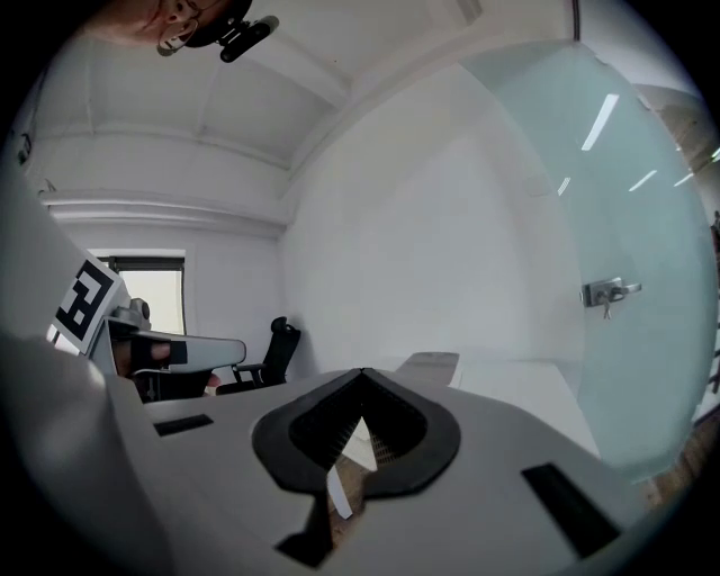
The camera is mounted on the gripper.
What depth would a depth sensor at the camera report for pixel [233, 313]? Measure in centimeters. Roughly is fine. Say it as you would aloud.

One hundred forty-seven centimetres.

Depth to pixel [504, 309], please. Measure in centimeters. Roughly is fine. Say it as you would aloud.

Fifty-six centimetres.

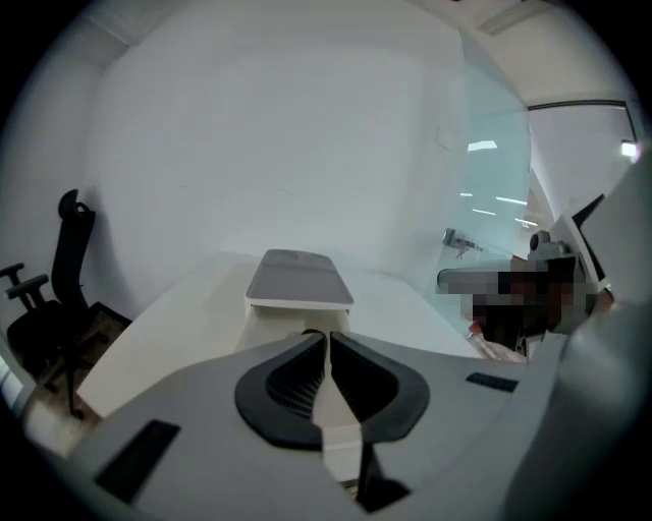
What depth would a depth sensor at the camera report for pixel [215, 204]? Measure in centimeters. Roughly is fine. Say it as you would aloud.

Forty-eight centimetres.

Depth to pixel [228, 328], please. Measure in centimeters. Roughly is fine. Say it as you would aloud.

Twenty-seven centimetres.

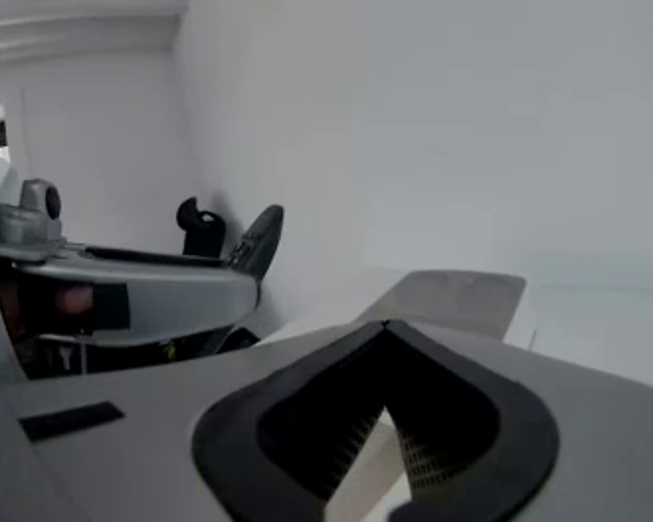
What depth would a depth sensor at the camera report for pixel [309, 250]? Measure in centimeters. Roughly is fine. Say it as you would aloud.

One hundred centimetres.

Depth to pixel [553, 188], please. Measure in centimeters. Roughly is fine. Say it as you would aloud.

Thirty-six centimetres.

